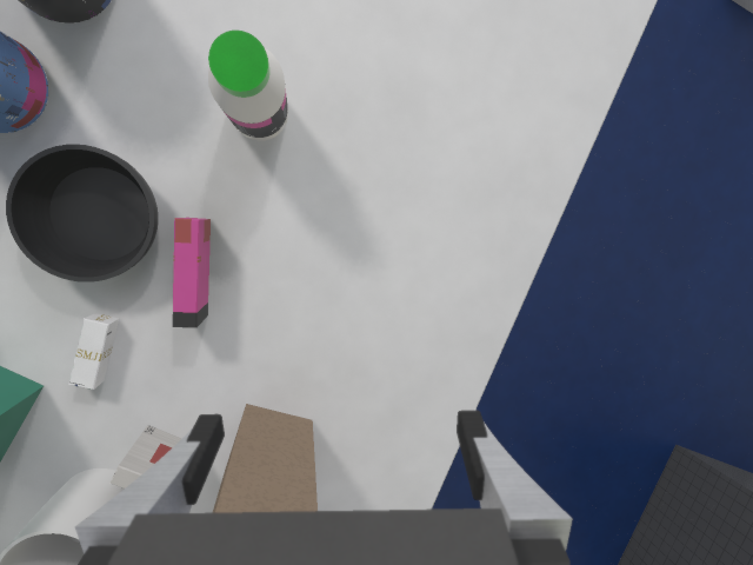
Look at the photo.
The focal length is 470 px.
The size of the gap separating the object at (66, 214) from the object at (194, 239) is 0.6 inches.
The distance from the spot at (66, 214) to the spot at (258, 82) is 8.0 inches.
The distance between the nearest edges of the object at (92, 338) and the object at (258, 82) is 6.8 inches.
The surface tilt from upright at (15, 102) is 0°.
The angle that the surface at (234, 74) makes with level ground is 0°.
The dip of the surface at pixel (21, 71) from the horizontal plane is 90°.
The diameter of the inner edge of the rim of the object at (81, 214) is 3.4 inches.
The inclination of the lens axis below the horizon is 78°.
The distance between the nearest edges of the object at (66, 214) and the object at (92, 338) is 1.2 inches.
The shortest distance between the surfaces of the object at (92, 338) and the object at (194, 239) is 2.0 inches.
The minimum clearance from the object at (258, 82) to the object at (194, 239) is 2.7 inches.
